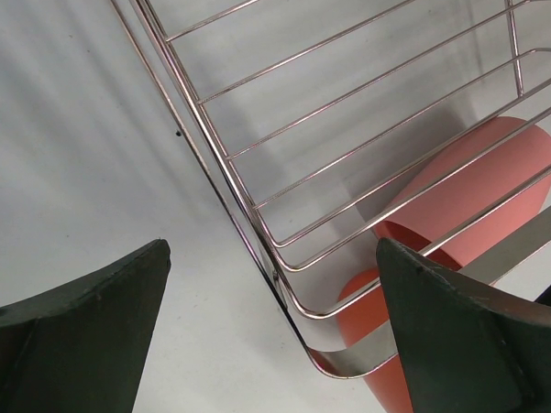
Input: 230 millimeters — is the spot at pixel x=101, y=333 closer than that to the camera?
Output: Yes
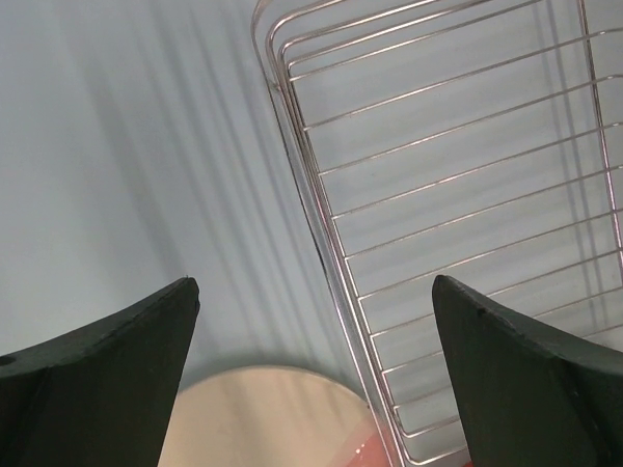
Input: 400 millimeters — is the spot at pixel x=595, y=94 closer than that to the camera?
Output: Yes
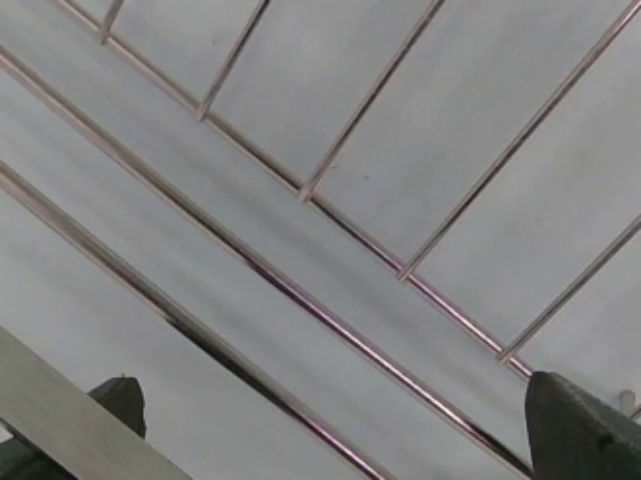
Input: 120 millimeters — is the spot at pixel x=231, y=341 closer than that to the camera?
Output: No
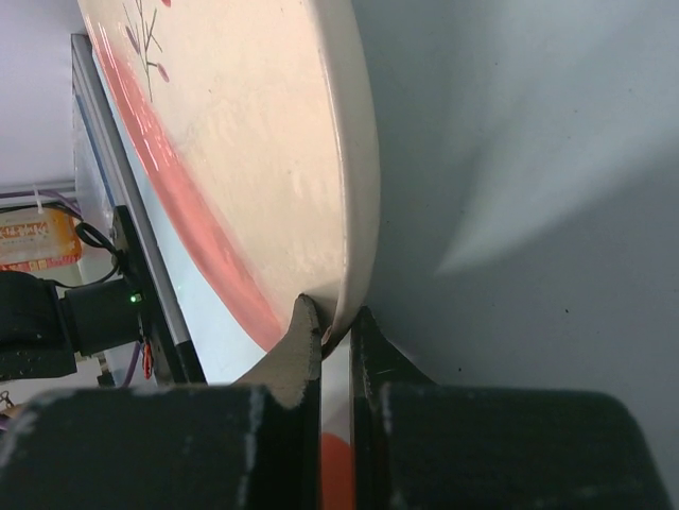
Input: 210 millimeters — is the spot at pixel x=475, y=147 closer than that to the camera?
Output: Yes
